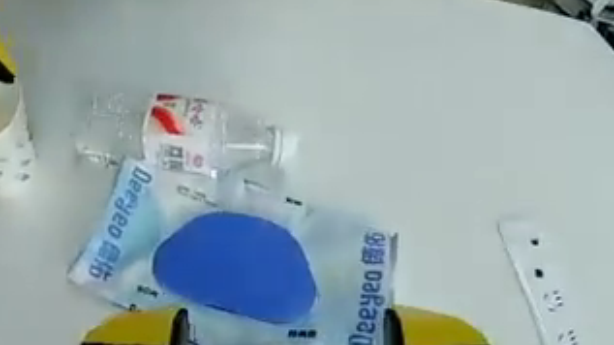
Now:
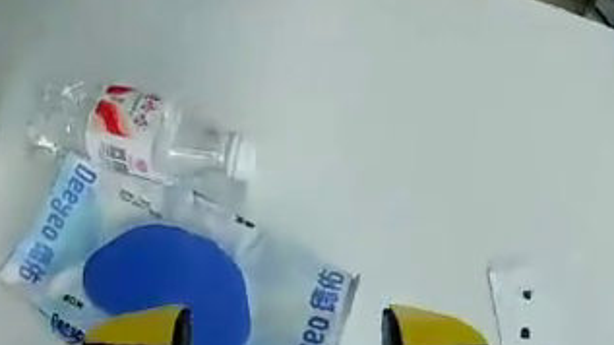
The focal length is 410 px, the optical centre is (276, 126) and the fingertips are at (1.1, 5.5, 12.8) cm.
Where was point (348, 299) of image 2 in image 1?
[393, 253]
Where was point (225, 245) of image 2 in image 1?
[281, 222]
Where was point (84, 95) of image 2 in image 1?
[123, 107]
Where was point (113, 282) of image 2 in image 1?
[182, 268]
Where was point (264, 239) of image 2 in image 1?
[313, 214]
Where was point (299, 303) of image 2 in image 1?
[352, 261]
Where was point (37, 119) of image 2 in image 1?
[80, 130]
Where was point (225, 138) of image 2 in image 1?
[267, 133]
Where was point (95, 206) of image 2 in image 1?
[155, 203]
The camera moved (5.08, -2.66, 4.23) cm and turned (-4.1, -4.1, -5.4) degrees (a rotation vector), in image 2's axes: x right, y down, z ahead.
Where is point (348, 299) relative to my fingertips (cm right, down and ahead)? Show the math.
Match in image 1: (393, 253)
Lens distortion: noticeable, but triangulation still works here
Corrected for the turn = (393, 253) rotated by (4.1, 4.1, 5.4) degrees = (411, 236)
Disparity in x = 411 - 348 = 63 px
Pixels from centre = 411 - 276 = 135 px
Depth = (focal length × move right - pixels from centre × move ahead) / disparity = (410 × 5.08 - 135 × 4.23) / 63 = (2082.8 - 571.05) / 63 = 1511.75 / 63 = 24.0 cm
Right of the camera ≈ 4.5 cm
Down from the camera ≈ 11.0 cm
Offset = (right, down, depth) - fingertips = (4.5, 11.0, 24.0) - (1.1, 5.5, 12.8) = (3.4, 5.5, 11.2) cm
Between the fingers? no
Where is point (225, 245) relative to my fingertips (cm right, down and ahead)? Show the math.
Match in image 1: (281, 222)
Lens distortion: small
Corrected for the turn = (281, 222) rotated by (4.1, 4.1, 5.4) degrees = (303, 193)
Disparity in x = 303 - 225 = 78 px
Pixels from centre = 303 - 276 = 27 px
Depth = (focal length × move right - pixels from centre × move ahead) / disparity = (410 × 5.08 - 27 × 4.23) / 78 = (2082.8 - 114.21) / 78 = 1968.59 / 78 = 25.2 cm
Right of the camera ≈ -3.3 cm
Down from the camera ≈ 7.6 cm
Offset = (right, down, depth) - fingertips = (-3.3, 7.6, 25.2) - (1.1, 5.5, 12.8) = (-4.4, 2.1, 12.4) cm
Between the fingers? no
